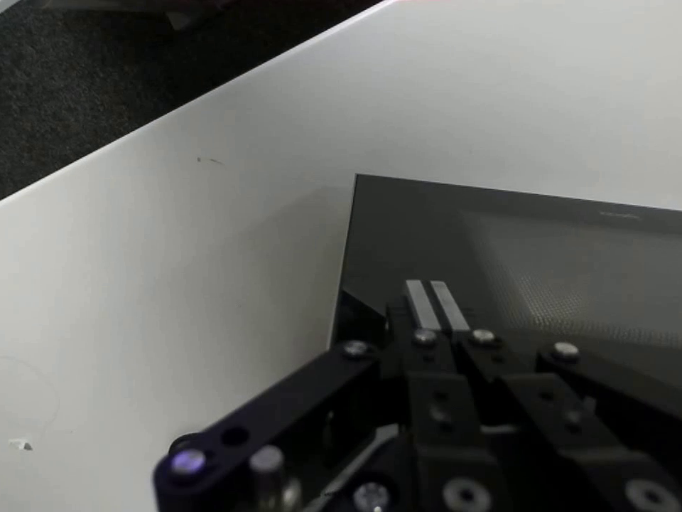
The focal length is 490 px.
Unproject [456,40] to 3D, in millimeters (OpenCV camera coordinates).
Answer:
(77, -144, 325)

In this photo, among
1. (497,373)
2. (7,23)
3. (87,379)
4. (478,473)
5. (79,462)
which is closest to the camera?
(478,473)

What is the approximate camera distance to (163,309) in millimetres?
432

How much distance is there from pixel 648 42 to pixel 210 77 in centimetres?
108.3

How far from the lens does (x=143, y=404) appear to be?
48.3 cm

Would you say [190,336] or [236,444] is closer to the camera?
[236,444]

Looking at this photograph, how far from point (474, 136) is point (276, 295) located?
0.204 m

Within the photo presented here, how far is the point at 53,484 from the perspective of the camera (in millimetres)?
545

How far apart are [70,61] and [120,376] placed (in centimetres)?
108.4

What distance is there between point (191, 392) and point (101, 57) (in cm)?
108.1

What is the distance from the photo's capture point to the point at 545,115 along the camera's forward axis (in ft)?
1.121

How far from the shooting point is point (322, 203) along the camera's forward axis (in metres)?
0.380

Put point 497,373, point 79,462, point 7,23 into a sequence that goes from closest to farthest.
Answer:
point 497,373, point 79,462, point 7,23

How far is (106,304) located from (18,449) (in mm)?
238

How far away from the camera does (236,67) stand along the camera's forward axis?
1.200 meters

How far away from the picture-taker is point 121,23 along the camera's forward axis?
1.177m

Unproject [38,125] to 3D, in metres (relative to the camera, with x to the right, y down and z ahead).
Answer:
(-0.824, -0.355, 1.303)

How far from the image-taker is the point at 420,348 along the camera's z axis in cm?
12.3

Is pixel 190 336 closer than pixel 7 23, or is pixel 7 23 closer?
pixel 190 336

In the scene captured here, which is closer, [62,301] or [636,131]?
[636,131]

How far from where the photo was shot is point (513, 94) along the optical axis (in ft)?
1.106

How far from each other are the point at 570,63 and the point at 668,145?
0.307 feet

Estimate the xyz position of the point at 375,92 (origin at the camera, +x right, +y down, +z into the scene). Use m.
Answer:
(0.024, -0.115, 0.343)
